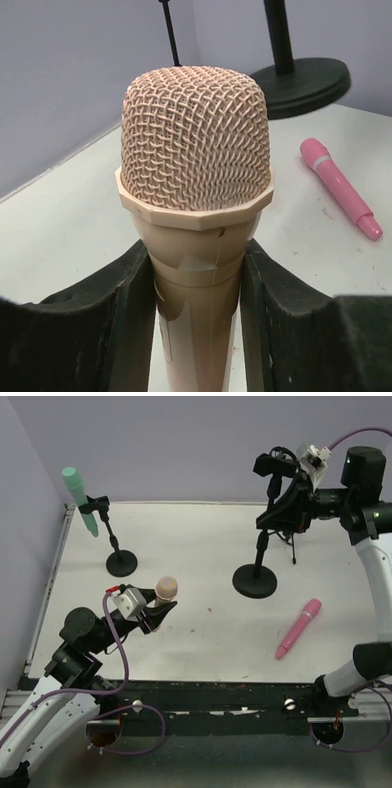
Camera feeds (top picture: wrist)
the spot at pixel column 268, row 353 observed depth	6.7 cm
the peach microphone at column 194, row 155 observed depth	8.2 cm
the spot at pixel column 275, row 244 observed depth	49.2 cm
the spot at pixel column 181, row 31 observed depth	89.8 cm
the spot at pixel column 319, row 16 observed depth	70.6 cm
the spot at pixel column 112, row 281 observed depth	9.0 cm
